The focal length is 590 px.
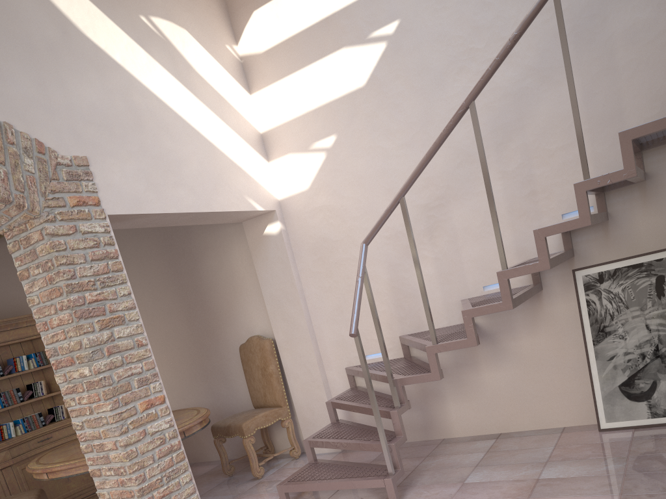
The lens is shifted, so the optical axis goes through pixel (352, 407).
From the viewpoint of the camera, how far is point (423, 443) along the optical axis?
5.10m

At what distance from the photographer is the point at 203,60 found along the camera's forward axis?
4.52m

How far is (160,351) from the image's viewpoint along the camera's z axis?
6376mm

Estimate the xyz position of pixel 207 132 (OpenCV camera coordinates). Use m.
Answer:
(-1.10, -2.08, 4.46)

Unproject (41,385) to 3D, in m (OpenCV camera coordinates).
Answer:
(-3.13, -0.21, 5.93)

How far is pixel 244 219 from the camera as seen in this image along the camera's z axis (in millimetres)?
5186

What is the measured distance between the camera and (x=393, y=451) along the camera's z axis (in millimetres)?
3915

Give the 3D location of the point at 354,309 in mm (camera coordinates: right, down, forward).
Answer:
(7, -612, 3704)

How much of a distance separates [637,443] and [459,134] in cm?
251

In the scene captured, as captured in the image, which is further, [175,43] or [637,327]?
[175,43]

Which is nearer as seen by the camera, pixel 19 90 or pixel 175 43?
pixel 19 90

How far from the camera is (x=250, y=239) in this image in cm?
530

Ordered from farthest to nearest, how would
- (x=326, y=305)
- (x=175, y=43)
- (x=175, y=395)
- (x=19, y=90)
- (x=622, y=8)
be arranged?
(x=175, y=395) > (x=326, y=305) > (x=175, y=43) > (x=622, y=8) > (x=19, y=90)

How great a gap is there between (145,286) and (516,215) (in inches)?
153

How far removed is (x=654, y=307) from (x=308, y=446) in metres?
2.64

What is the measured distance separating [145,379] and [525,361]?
109 inches

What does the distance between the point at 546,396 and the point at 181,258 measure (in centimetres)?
372

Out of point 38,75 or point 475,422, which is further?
point 475,422

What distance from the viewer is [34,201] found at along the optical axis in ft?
10.5

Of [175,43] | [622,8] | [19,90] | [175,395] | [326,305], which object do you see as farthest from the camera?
[175,395]

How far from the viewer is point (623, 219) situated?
13.0 ft

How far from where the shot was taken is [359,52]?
14.6ft

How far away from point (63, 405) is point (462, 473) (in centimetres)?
427
